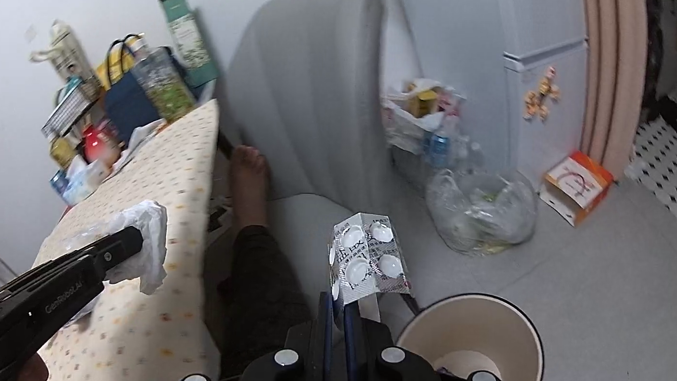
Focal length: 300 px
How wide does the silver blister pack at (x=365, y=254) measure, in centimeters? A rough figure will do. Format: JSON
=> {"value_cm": 3}
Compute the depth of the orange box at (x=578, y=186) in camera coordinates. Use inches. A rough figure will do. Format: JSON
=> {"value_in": 31}
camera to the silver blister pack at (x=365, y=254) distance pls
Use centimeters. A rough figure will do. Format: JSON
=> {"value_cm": 12}
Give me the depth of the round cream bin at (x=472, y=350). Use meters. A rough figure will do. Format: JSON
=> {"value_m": 0.56}
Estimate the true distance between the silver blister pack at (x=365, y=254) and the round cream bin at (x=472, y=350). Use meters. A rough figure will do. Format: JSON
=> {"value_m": 0.60}
